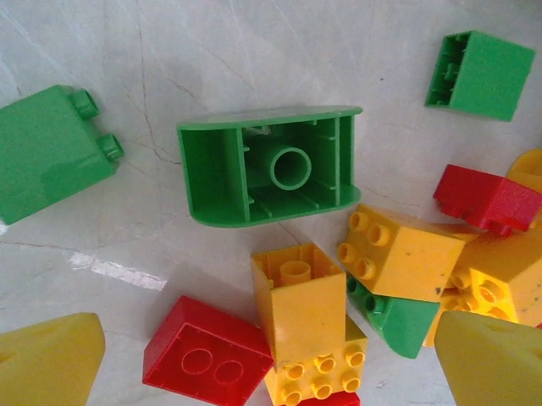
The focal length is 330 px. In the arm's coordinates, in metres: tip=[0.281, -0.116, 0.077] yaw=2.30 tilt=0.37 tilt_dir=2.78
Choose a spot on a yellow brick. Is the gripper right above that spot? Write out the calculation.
Yellow brick: pixel (395, 253)
Spot straight below the gripper: (223, 247)
Offset right in the image ~ 0.065 m
Offset up in the image ~ 0.001 m
Image right, in the arm's axes = (cos(yaw), sin(yaw)) = (cos(2.30), sin(2.30)) = (-0.666, 0.746)
Image up, in the arm's axes = (-sin(yaw), cos(yaw)) = (-0.746, -0.666)
Move = offset right * image right + offset up * image up = 0.065 * (-0.666, 0.746) + 0.001 * (-0.746, -0.666) = (-0.044, 0.048) m
Goal = tip + move = (0.281, -0.116) + (-0.044, 0.048) = (0.237, -0.068) m
Distance to move = sqrt((-0.044)**2 + 0.048**2) = 0.065 m
Lined up (within 0.02 m)? 0.065 >= 0.02, so no
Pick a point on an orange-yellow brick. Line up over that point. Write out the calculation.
Orange-yellow brick: pixel (318, 376)
Spot straight below the gripper: (223, 247)
Offset right in the image ~ 0.040 m
Offset up in the image ~ -0.068 m
Image right, in the arm's axes = (cos(yaw), sin(yaw)) = (cos(2.30), sin(2.30)) = (-0.666, 0.746)
Image up, in the arm's axes = (-sin(yaw), cos(yaw)) = (-0.746, -0.666)
Move = offset right * image right + offset up * image up = 0.040 * (-0.666, 0.746) + (-0.068) * (-0.746, -0.666) = (0.024, 0.075) m
Goal = tip + move = (0.281, -0.116) + (0.024, 0.075) = (0.305, -0.041) m
Distance to move = sqrt(0.024**2 + 0.075**2) = 0.079 m
Lined up already (within 0.02 m)? 0.079 >= 0.02, so no
